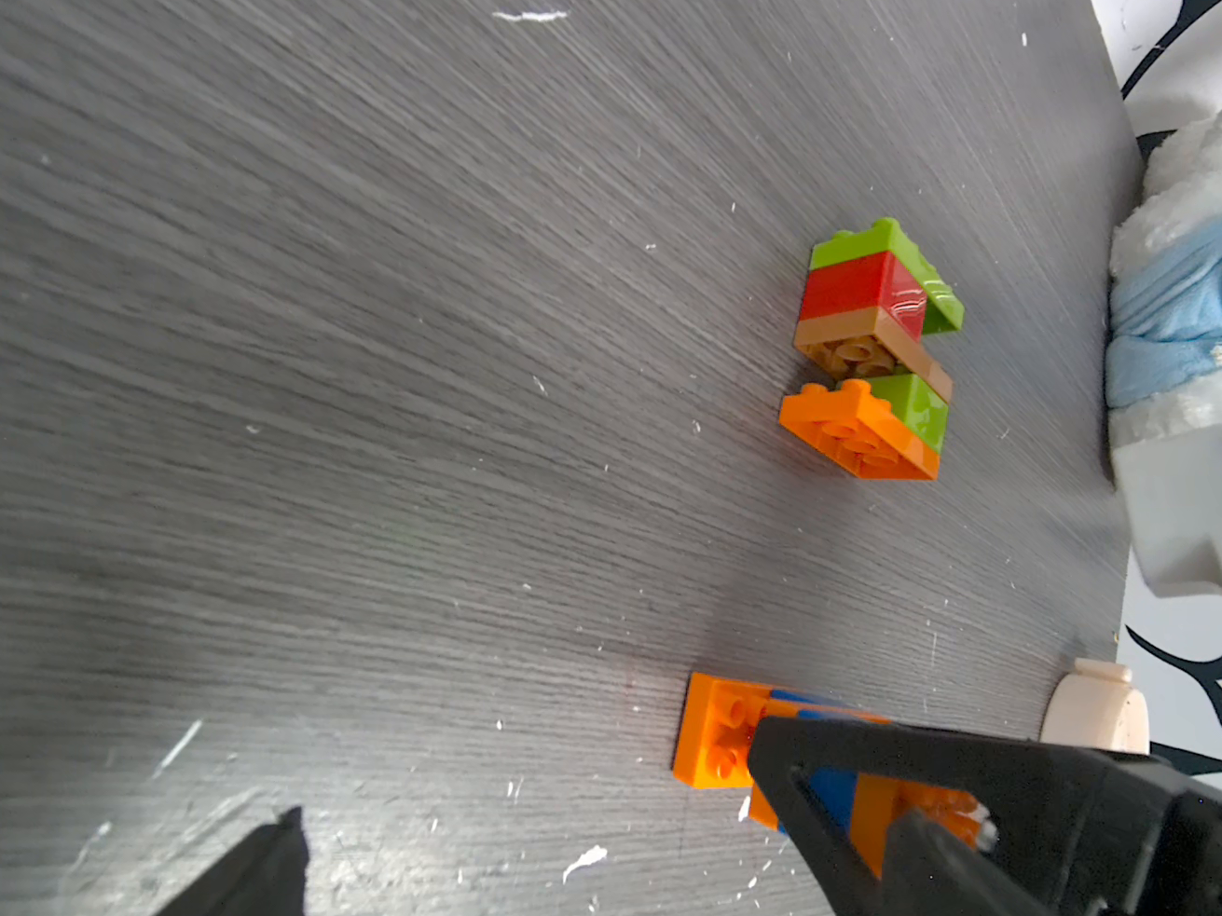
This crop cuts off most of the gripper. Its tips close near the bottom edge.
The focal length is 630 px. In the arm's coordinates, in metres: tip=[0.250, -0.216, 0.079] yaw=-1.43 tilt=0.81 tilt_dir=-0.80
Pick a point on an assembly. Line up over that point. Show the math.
Assembly: pixel (715, 745)
Going straight down, the gripper lands at: (404, 735)
Gap right in the picture ≈ 0.097 m
Gap up in the picture ≈ -0.022 m
Picture right, in the arm's axes = (cos(yaw), sin(yaw)) = (cos(-1.43), sin(-1.43)) = (0.140, -0.990)
Picture up, in the arm's axes = (-sin(yaw), cos(yaw)) = (0.990, 0.140)
Move = gap right × picture right + gap up × picture up = 0.097 × (0.140, -0.990) + (-0.022) × (0.990, 0.140) = (-0.008, -0.099) m
Goal = tip + move = (0.250, -0.216) + (-0.008, -0.099) = (0.242, -0.315) m
Length of the move = √((-0.008)² + (-0.099)²) = 0.099 m
Lined up already (within 0.02 m)? 0.099 ≥ 0.02, so no
